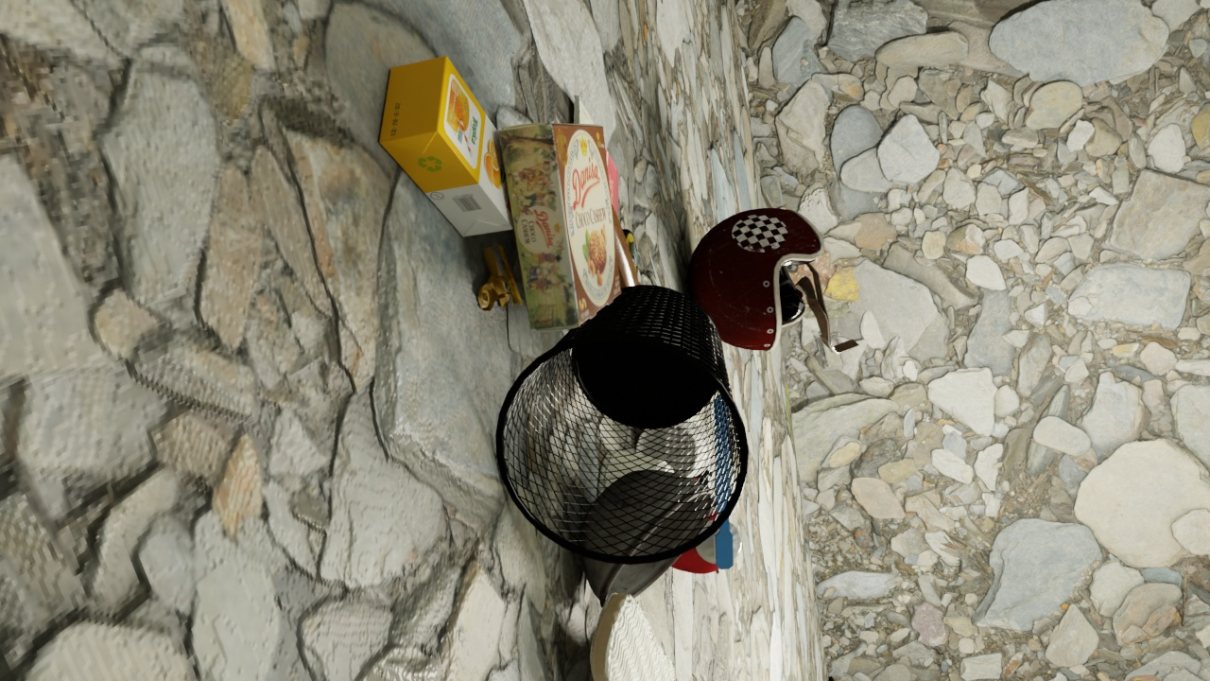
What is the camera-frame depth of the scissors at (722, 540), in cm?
107.8
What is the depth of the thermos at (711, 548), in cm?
95.5
